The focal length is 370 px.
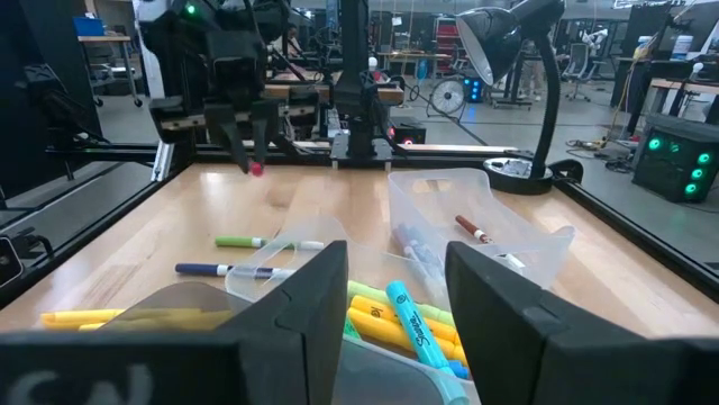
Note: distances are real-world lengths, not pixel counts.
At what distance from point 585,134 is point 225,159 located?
3936 mm

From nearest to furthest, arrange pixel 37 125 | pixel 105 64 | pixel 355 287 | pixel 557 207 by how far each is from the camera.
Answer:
pixel 355 287 < pixel 557 207 < pixel 37 125 < pixel 105 64

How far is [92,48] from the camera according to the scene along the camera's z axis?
377.3 cm

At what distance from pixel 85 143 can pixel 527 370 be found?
0.946 metres

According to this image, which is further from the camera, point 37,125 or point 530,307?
point 37,125

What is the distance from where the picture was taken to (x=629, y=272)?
1.415ft

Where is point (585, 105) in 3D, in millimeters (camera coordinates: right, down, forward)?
(2787, -1212, 4455)

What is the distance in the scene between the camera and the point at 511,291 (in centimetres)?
7.3

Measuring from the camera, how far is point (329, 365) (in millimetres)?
83

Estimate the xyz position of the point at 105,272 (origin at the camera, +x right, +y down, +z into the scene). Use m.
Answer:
(-0.286, 0.077, 0.407)

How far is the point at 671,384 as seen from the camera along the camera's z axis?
0.116 ft

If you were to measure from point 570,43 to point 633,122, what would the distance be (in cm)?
129.8

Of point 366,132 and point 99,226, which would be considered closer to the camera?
point 99,226

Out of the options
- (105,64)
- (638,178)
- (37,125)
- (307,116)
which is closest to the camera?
(307,116)

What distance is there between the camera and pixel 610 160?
122.82 inches

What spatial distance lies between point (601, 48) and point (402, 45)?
2.267m

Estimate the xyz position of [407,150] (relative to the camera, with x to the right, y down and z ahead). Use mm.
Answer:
(106, -118, 809)

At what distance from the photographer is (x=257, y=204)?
0.584 metres

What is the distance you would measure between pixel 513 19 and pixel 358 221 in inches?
12.98

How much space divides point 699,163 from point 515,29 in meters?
2.914

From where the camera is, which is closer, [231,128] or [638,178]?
[231,128]

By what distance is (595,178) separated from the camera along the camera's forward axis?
3.029m

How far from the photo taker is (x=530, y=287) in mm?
75
